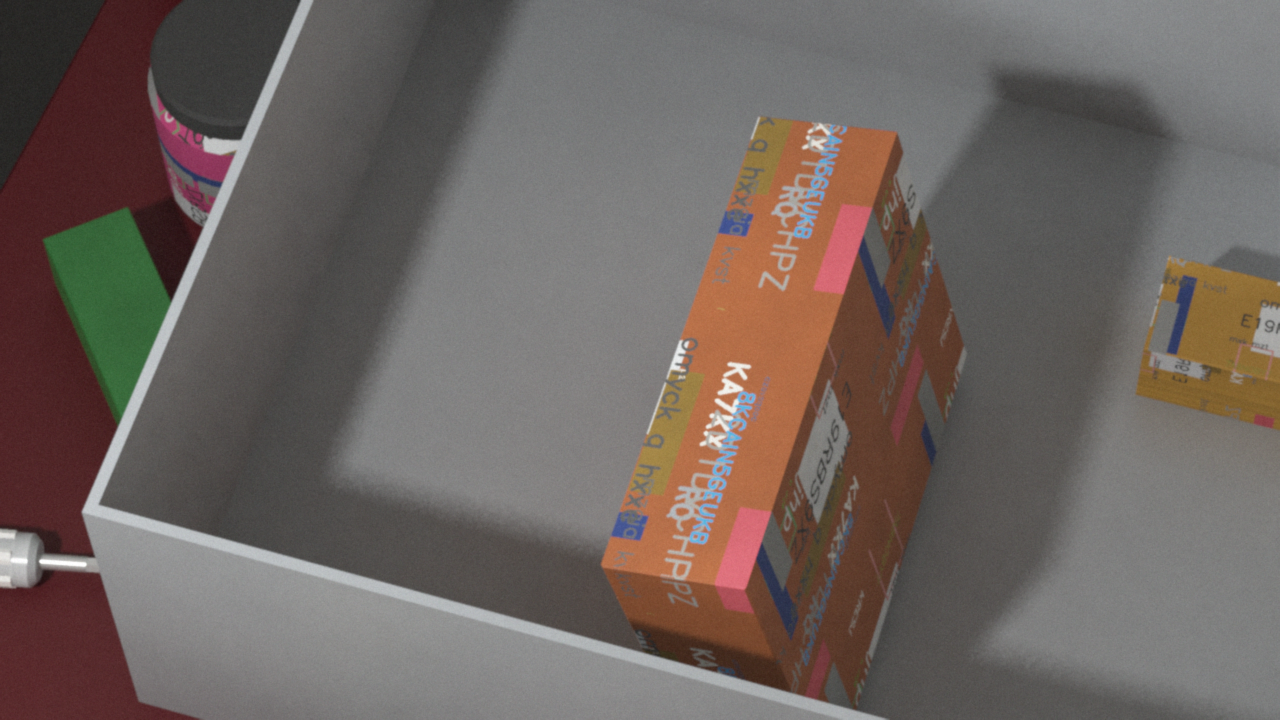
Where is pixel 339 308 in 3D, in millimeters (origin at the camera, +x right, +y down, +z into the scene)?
(-133, -23, 1765)

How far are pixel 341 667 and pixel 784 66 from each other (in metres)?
0.40

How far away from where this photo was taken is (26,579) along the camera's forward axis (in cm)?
168.5

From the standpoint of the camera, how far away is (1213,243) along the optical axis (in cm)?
177.3

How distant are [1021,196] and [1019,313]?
0.200 feet

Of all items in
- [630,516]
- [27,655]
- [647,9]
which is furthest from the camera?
[647,9]

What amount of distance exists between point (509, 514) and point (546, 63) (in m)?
0.23

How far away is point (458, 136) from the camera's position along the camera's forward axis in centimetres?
180.9

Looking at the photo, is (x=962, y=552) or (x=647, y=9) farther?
(x=647, y=9)

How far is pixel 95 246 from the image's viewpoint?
5.713 feet

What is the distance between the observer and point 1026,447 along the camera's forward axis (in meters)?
1.72

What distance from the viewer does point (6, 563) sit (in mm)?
1683

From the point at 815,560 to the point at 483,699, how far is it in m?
0.14

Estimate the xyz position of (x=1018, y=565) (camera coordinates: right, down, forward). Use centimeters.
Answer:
(16.1, 8.7, 169.4)

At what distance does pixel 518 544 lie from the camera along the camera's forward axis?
170.4 centimetres

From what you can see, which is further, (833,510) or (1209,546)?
(1209,546)

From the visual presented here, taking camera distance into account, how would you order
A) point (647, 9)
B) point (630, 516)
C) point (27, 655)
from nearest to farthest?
point (630, 516)
point (27, 655)
point (647, 9)

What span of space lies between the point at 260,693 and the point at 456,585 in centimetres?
11.1

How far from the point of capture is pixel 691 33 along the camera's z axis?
1835mm

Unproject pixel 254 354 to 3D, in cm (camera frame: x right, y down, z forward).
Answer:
(-16.4, -0.2, 169.5)

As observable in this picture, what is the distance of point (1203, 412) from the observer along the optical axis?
1730 millimetres

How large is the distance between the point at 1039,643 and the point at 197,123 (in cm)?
42.2
